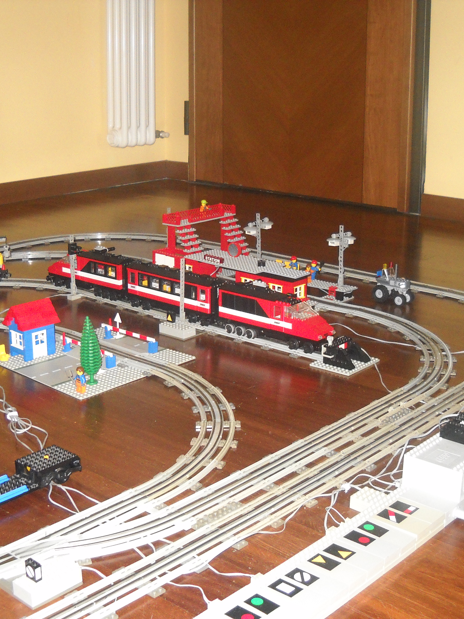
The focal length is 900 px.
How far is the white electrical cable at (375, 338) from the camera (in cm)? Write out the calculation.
Edge pixels: (331, 325), (419, 349)
Real size ≈ 17.3 cm
Size in pixels = √((419 - 331)² + (349 - 325)²) = 91 px
Depth = focal length × real size / size in pixels = 900 × 17.3 / 91 = 171.1 cm
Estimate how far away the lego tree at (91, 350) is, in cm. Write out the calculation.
Edge pixels: (88, 316), (91, 384)
Real size ≈ 11.1 cm
Size in pixels = √((91 - 88)² + (384 - 316)²) = 68 px
Depth = focal length × real size / size in pixels = 900 × 11.1 / 68 = 146.9 cm
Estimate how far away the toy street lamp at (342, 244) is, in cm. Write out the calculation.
Edge pixels: (351, 232), (337, 284)
Real size ≈ 11.6 cm
Size in pixels = √((351 - 337)² + (284 - 232)²) = 54 px
Depth = focal length × real size / size in pixels = 900 × 11.6 / 54 = 193.3 cm
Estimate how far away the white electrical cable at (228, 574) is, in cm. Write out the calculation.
Edge pixels: (207, 565), (253, 576)
Real size ≈ 5.1 cm
Size in pixels = √((253 - 207)² + (576 - 565)²) = 47 px
Depth = focal length × real size / size in pixels = 900 × 5.1 / 47 = 97.7 cm
